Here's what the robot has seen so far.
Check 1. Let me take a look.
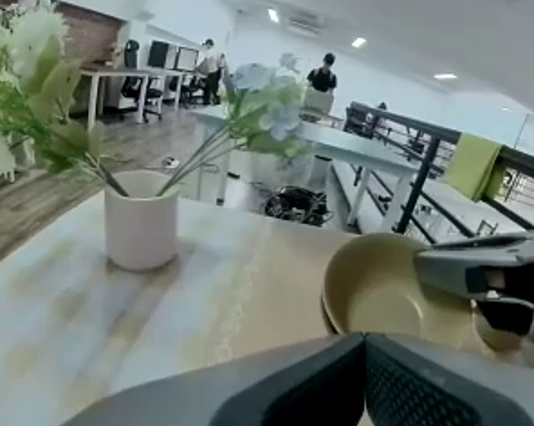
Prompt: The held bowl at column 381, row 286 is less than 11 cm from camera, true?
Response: No

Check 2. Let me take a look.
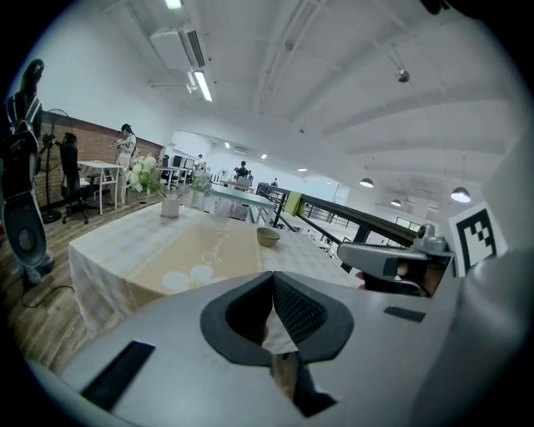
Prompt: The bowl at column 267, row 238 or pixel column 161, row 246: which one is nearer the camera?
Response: Pixel column 161, row 246

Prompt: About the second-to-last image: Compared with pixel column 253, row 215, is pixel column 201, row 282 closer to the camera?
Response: Yes

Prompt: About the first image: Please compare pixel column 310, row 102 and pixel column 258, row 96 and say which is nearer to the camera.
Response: Pixel column 258, row 96

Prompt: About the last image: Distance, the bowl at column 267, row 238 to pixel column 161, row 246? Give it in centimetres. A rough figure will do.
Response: 38 cm

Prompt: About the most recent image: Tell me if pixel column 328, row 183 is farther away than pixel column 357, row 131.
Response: Yes

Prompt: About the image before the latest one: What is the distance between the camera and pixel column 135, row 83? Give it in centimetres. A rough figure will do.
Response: 404 cm

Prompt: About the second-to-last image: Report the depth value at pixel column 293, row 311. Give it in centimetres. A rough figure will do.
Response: 30 cm

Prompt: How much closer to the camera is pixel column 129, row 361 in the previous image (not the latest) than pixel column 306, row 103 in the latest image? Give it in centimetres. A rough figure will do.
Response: 249 cm

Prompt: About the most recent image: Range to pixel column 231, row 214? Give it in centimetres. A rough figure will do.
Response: 317 cm

